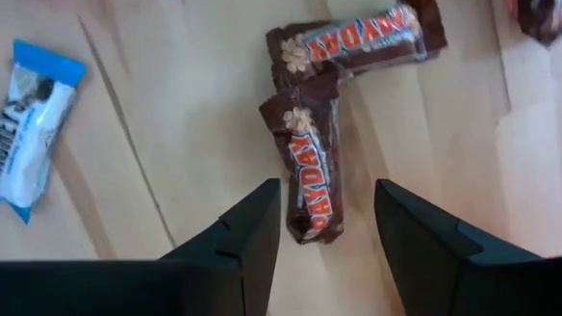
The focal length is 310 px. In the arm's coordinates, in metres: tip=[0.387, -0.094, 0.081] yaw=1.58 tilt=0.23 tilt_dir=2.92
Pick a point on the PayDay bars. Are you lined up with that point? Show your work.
PayDay bars: pixel (313, 169)
Spot straight below the gripper: (322, 166)
Error right in the image ≈ -0.004 m
Error up in the image ≈ -0.002 m
Image right, in the arm's axes = (cos(yaw), sin(yaw)) = (cos(1.58), sin(1.58)) = (-0.009, 1.000)
Image up, in the arm's axes = (-sin(yaw), cos(yaw)) = (-1.000, -0.009)
Move = error right × image right + error up × image up = -0.004 × (-0.009, 1.000) + (-0.002) × (-1.000, -0.009) = (0.002, -0.004) m
New position = tip + move = (0.387, -0.094) + (0.002, -0.004) = (0.389, -0.098) m
Distance to move = √(0.002² + (-0.004)²) = 0.004 m
Lined up (within 0.02 m)? 0.004 < 0.02, so yes
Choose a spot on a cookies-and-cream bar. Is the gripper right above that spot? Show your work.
Cookies-and-cream bar: pixel (27, 130)
Spot straight below the gripper: (322, 166)
Error right in the image ≈ -0.152 m
Error up in the image ≈ 0.017 m
Image right, in the arm's axes = (cos(yaw), sin(yaw)) = (cos(1.58), sin(1.58)) = (-0.009, 1.000)
Image up, in the arm's axes = (-sin(yaw), cos(yaw)) = (-1.000, -0.009)
Move = error right × image right + error up × image up = -0.152 × (-0.009, 1.000) + 0.017 × (-1.000, -0.009) = (-0.016, -0.152) m
New position = tip + move = (0.387, -0.094) + (-0.016, -0.152) = (0.371, -0.246) m
Distance to move = √((-0.016)² + (-0.152)²) = 0.153 m
Lined up (within 0.02 m)? 0.153 ≥ 0.02, so no
